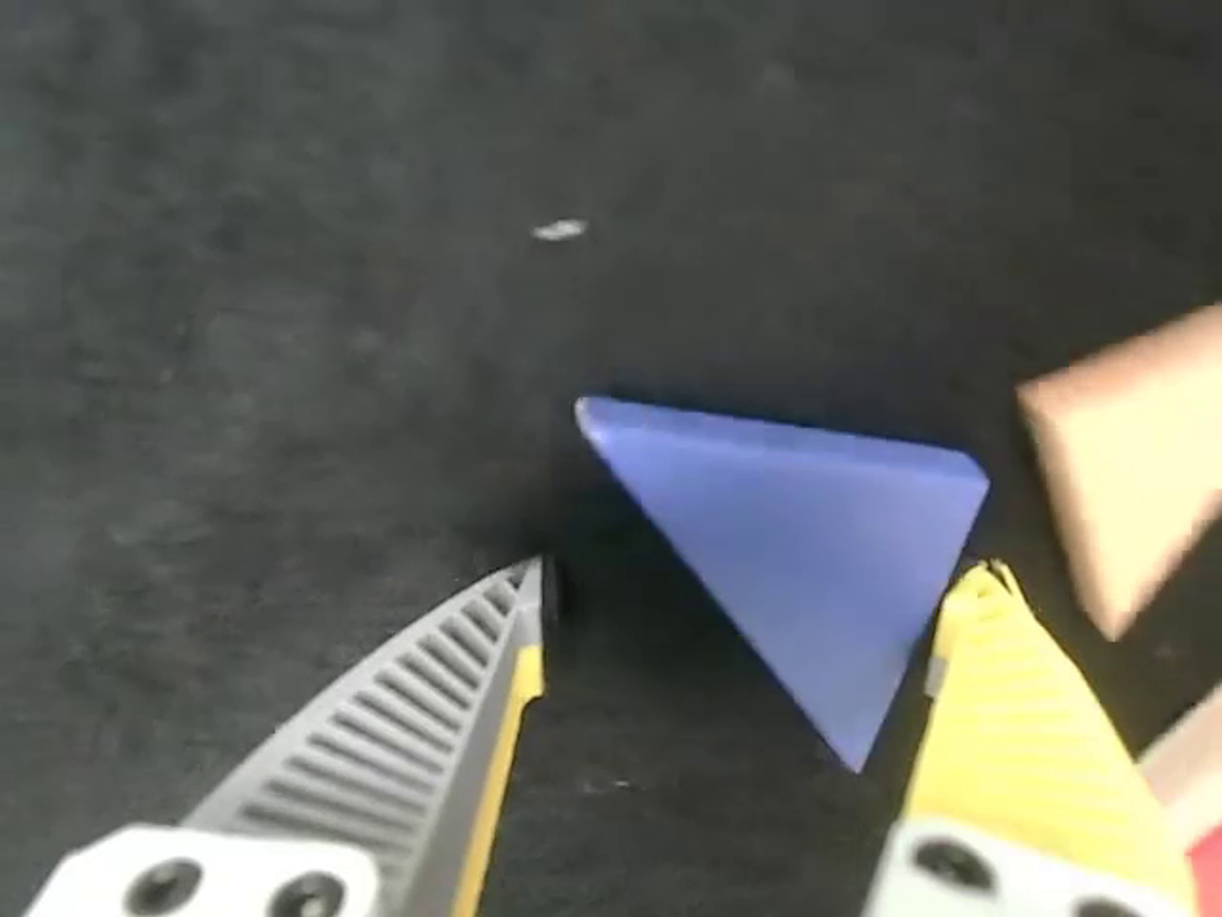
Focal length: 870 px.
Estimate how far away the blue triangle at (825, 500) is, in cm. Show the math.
Real size ≈ 3.0 cm
Endpoints: (711, 592), (899, 442)
Apparent size = sqrt((899 - 711)^2 + (592 - 442)^2) = 241 px
Depth = focal length * real size / apparent size = 870 * 3.0 / 241 = 10.8 cm
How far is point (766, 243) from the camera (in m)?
0.093
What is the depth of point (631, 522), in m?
0.111
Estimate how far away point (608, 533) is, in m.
0.111
